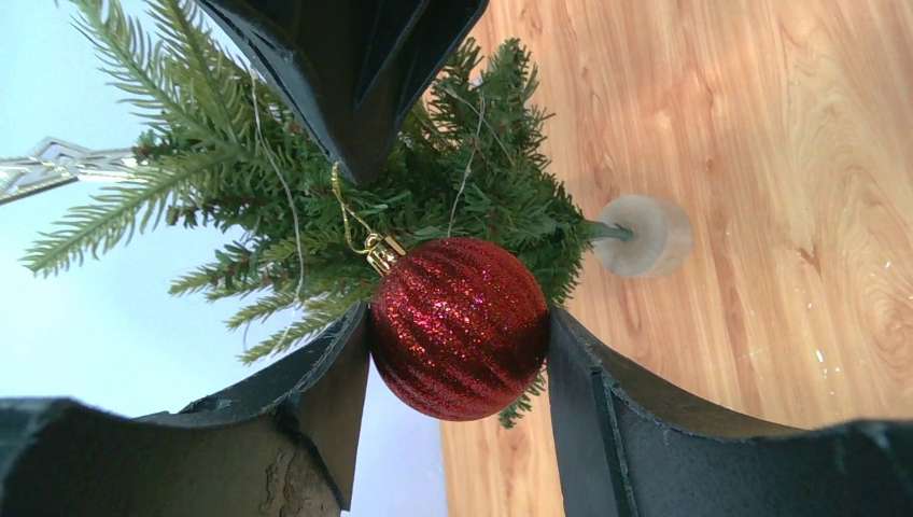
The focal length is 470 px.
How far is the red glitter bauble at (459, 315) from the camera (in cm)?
13.9
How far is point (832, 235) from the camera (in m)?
0.34
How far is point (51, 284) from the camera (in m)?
0.45
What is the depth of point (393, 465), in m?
0.64
